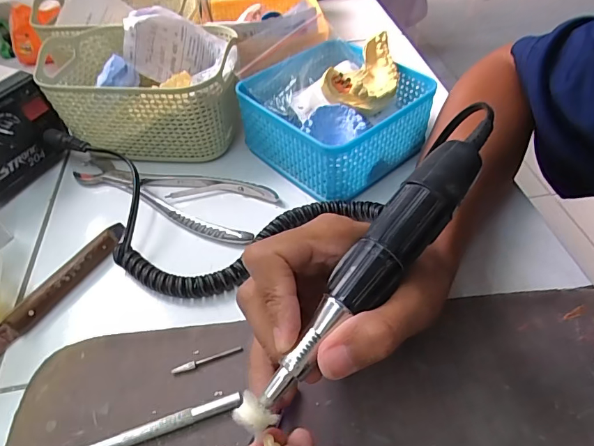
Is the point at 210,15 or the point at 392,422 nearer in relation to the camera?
the point at 392,422

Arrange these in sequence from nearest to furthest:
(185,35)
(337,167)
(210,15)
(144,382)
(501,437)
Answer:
(501,437) → (144,382) → (337,167) → (185,35) → (210,15)

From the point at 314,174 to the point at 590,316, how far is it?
0.689ft

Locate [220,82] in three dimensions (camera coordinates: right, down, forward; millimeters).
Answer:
(-63, -116, 348)

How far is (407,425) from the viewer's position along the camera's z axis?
0.761ft

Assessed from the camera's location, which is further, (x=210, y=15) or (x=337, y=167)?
(x=210, y=15)

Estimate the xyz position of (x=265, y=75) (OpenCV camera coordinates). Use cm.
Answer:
(-2.8, -13.2, 37.6)

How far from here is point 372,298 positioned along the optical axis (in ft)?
0.618

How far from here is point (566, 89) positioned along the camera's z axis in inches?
12.73

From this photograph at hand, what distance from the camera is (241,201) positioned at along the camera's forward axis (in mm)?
365

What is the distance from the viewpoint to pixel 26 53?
0.537 m

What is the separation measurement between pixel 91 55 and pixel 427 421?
1.436ft

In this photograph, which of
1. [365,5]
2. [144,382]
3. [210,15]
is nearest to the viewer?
[144,382]

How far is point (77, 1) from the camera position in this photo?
0.444m

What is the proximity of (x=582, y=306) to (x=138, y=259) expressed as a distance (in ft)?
0.998

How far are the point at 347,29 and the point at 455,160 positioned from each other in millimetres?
442

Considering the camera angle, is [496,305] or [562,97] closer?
[496,305]

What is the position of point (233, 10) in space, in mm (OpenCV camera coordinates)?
(-79, -264, 523)

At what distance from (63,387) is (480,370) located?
252mm

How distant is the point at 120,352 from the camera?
268 millimetres

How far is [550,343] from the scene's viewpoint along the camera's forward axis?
0.854ft

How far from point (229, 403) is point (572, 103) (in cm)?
33.0

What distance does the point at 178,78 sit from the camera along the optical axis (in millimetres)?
384
